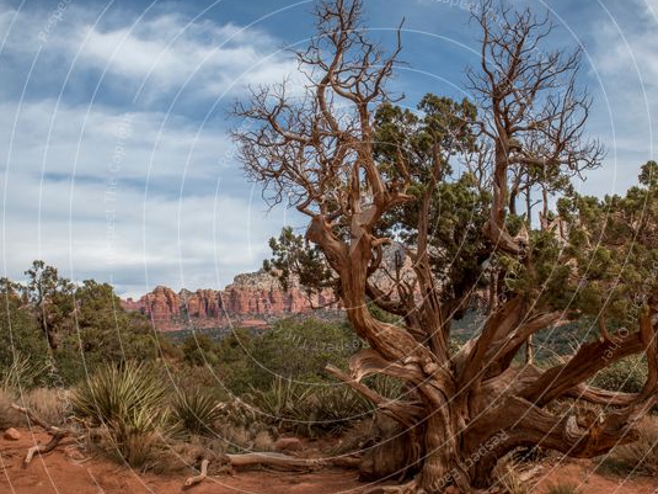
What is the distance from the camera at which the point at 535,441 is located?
10.4 meters

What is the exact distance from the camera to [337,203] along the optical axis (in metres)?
10.9

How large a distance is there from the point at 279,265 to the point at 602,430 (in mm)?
6679

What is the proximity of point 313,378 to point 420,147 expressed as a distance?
28.4ft

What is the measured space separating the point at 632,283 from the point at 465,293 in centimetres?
476

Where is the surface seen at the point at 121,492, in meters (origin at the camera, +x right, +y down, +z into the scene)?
(-3.25, 3.84, 10.75)

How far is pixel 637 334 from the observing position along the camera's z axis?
30.3 feet

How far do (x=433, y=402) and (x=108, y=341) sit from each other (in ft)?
62.8

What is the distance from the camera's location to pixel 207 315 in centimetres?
3625

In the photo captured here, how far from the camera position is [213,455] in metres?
12.5

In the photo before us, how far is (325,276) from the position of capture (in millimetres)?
13435

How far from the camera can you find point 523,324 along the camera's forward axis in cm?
1010

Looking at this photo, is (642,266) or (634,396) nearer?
(642,266)

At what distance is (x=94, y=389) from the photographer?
497 inches

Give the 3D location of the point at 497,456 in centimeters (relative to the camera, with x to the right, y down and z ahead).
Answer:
(273, 338, 1081)

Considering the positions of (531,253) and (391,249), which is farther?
(391,249)

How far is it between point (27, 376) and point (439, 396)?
11.1 m

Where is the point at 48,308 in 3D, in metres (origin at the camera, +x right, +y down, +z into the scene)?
(-10.64, 2.34, 26.32)

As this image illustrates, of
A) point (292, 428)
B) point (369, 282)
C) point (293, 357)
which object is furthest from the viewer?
point (293, 357)

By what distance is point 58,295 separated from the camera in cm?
2734

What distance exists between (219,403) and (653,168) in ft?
33.7

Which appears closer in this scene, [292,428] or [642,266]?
[642,266]

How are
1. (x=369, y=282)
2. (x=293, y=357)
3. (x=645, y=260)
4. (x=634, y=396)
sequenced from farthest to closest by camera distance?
(x=293, y=357) → (x=369, y=282) → (x=634, y=396) → (x=645, y=260)
